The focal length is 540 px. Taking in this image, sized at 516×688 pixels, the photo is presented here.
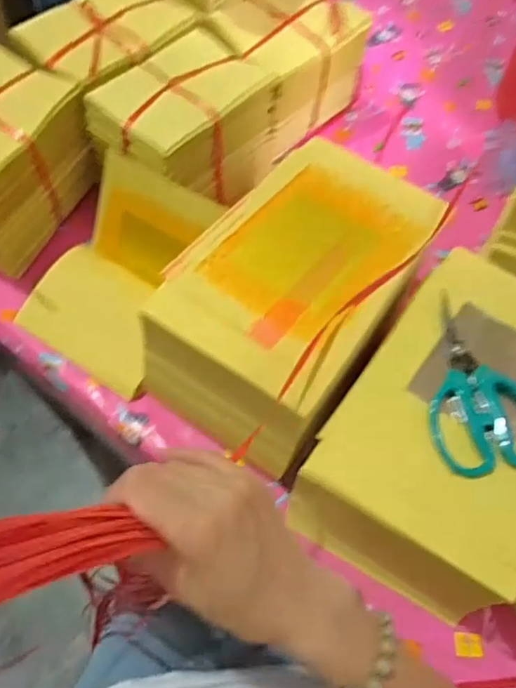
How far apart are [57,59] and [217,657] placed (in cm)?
64.8

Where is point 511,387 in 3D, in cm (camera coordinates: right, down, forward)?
(19.6, 3.4, 42.3)

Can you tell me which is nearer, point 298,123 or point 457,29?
point 298,123

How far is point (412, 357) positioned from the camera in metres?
0.447

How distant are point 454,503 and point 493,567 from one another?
48 millimetres

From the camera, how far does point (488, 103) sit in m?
0.754

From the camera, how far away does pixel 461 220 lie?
2.201 ft

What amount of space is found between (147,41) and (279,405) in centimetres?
42.7

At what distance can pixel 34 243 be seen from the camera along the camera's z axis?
1.920ft

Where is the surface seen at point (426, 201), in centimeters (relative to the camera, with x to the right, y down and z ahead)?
(14.9, -12.6, 49.3)

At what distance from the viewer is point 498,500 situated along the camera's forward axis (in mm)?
385

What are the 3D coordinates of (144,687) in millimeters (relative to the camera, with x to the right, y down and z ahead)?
(-115, 349, 534)

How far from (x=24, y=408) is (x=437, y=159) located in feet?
3.358

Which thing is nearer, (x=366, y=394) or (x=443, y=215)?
(x=366, y=394)

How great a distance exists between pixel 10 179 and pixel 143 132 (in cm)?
13.3

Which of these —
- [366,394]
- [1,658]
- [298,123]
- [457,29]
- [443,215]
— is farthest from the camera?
[1,658]

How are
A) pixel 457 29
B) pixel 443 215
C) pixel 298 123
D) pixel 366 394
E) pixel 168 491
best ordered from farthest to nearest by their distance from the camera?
pixel 457 29 > pixel 298 123 > pixel 443 215 > pixel 366 394 > pixel 168 491

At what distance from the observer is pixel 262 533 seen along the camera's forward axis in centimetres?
27.7

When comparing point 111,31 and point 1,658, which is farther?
point 1,658

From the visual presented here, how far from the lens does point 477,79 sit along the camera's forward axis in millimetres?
773

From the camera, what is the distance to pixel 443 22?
2.738 ft

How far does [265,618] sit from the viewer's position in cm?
27.1
